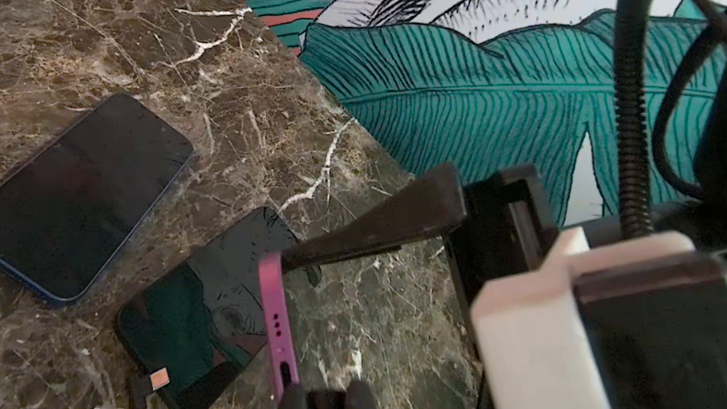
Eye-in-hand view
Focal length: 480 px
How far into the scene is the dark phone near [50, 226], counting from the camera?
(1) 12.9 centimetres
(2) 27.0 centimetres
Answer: 2
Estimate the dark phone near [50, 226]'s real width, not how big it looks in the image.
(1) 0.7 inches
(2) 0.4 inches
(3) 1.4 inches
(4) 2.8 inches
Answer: 4
